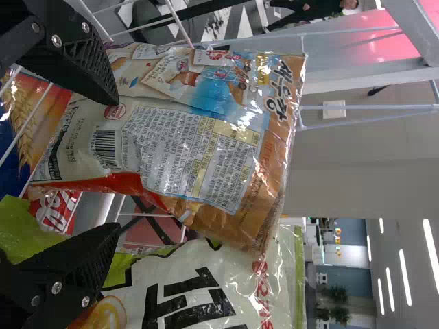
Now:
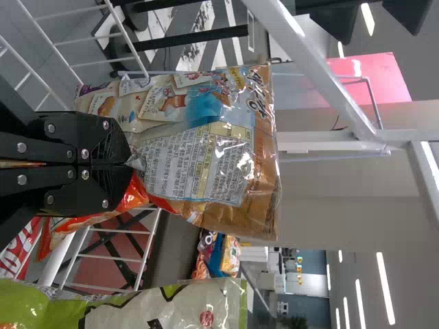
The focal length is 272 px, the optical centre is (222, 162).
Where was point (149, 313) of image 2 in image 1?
[196, 261]
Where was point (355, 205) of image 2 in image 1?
[401, 169]
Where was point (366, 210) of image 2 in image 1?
[413, 174]
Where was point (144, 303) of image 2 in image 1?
[190, 251]
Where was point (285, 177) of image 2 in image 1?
[322, 144]
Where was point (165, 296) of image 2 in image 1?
[212, 245]
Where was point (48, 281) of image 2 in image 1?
hidden
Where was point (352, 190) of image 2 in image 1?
[397, 153]
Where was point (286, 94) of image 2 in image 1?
[319, 56]
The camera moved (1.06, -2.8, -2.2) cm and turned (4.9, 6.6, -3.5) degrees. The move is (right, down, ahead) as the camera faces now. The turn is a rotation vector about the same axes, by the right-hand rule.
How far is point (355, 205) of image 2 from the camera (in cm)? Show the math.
Same point in image 1: (401, 169)
Lens distortion: small
Corrected for the turn = (401, 169) rotated by (-4.9, -6.6, 3.5) degrees = (359, 201)
Disparity in x = 359 - 355 = 4 px, too small to triangulate
Estimated depth: about 137.6 cm
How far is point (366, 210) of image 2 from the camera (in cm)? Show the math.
Same point in image 1: (413, 174)
Lens distortion: small
Corrected for the turn = (413, 174) rotated by (-4.9, -6.6, 3.5) degrees = (369, 206)
Disparity in y = 206 - 210 = -4 px, too small to triangulate
Estimated depth: about 139.5 cm
